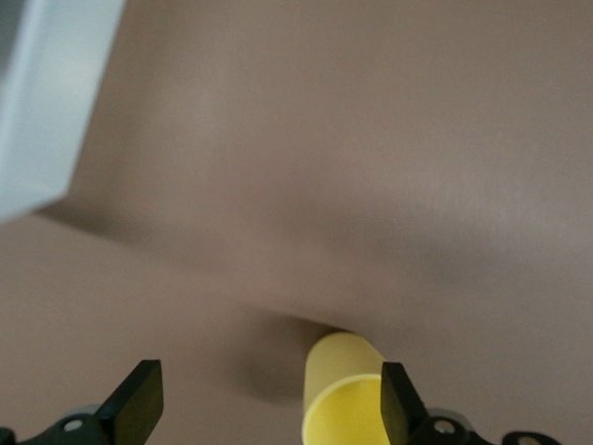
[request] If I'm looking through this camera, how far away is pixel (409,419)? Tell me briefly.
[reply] Seen from the camera, pixel (409,419) lies at a depth of 11.3 cm.
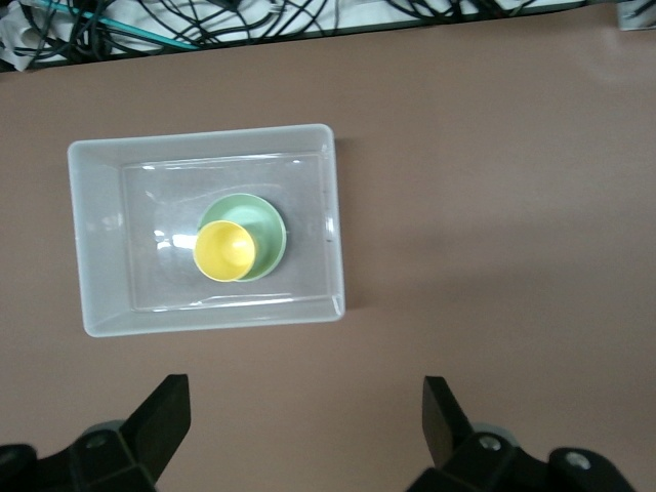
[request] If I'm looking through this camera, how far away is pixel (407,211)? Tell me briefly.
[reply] Seen from the camera, pixel (407,211) lies at a depth of 58.3 cm.
